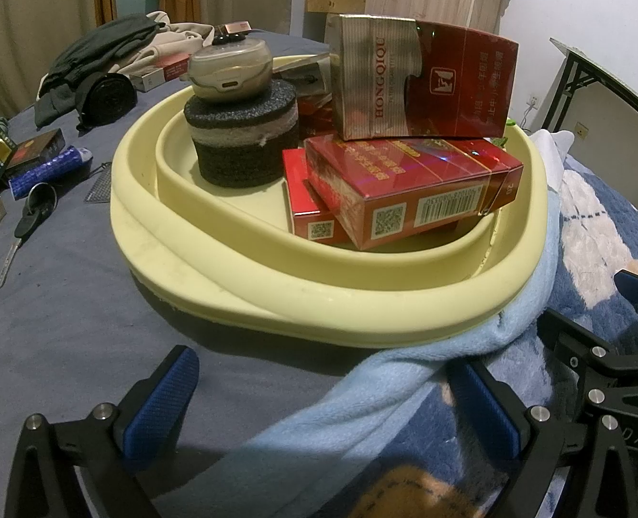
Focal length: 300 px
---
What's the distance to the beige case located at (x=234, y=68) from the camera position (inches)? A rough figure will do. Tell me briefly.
4 inches, roughly.

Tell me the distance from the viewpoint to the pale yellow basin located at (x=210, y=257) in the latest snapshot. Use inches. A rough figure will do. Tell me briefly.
3 inches, roughly.

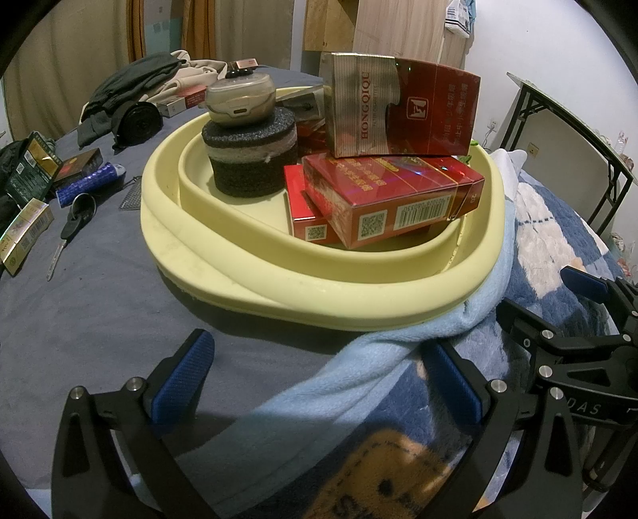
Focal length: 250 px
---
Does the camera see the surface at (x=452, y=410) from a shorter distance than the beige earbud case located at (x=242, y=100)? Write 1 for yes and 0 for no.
1

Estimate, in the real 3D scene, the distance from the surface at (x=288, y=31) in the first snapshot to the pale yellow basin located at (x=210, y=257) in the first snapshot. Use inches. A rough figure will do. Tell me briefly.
They're about 89 inches apart.

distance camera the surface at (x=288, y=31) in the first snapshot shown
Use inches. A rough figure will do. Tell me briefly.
Close to 64 inches.

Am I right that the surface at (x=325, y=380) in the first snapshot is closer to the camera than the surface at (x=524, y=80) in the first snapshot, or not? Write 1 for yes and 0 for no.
1

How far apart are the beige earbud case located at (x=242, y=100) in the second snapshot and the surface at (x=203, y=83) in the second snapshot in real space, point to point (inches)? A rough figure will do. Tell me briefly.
13 inches or so.

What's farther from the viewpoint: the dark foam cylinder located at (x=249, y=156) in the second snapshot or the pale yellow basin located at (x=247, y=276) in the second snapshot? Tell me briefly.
The dark foam cylinder, I'd say.

